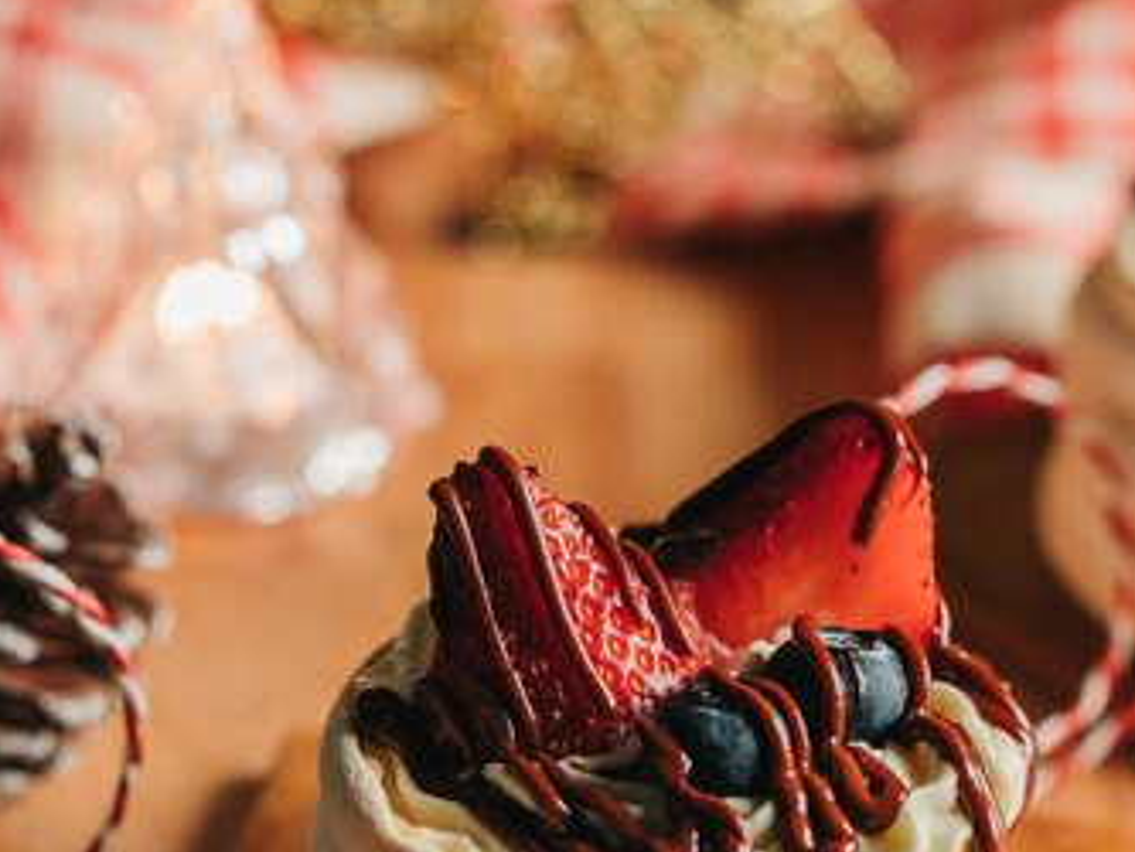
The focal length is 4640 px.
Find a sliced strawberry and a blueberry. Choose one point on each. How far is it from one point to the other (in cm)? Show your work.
Sliced strawberry: at (543, 618), depth: about 45.8 cm
Blueberry: at (857, 683), depth: about 46.3 cm
Gap in the image plane: about 3.2 cm
Depth gap = 46.3 - 45.8 = 0.5 cm
Straight-line distance = sqrt(gap in the image plane^2 + depth gap^2) = sqrt(3.2^2 + 0.5^2) = 3.2 cm
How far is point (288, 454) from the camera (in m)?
0.62
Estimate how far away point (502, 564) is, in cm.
45.8
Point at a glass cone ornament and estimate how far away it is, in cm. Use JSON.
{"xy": [240, 287], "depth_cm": 61.6}
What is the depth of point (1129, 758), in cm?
56.0
